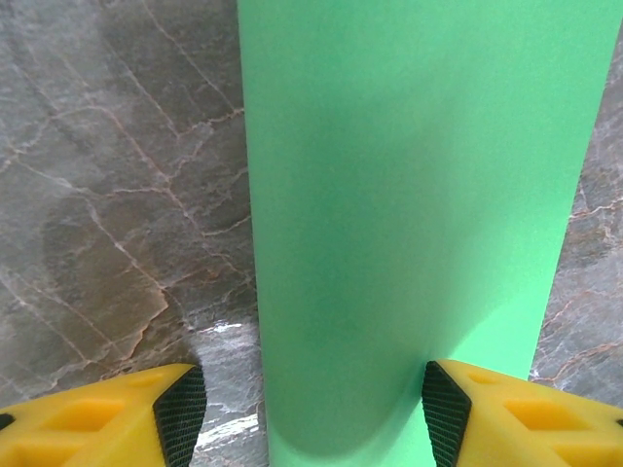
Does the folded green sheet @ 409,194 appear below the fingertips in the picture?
no
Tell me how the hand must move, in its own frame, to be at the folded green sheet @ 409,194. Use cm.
right 2.1 / up 4.3 / forward 1.1
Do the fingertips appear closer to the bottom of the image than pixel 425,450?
no
